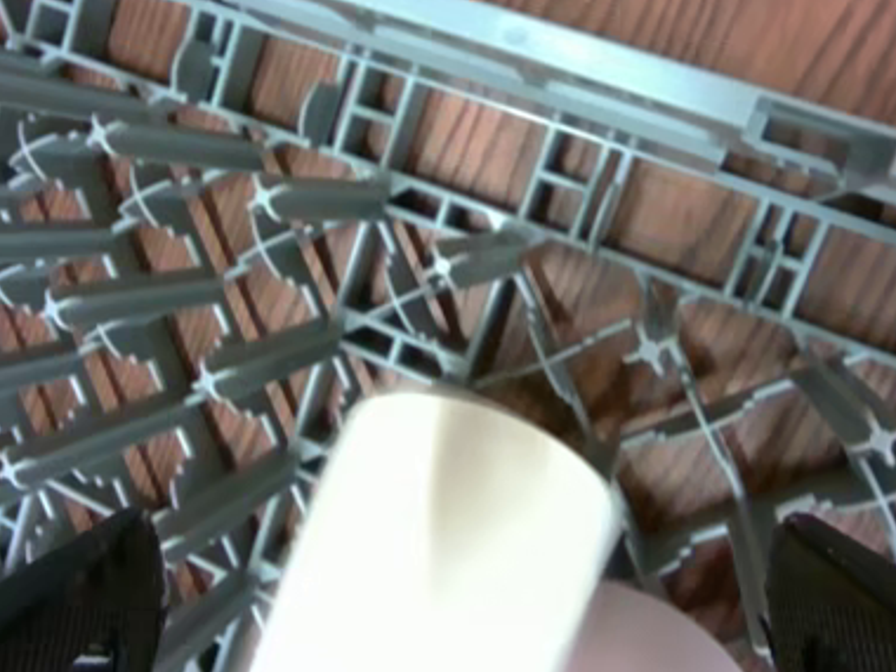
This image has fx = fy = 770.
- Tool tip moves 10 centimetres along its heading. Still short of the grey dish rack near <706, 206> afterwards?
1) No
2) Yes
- 2
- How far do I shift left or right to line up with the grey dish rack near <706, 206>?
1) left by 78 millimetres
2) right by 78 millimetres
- 2
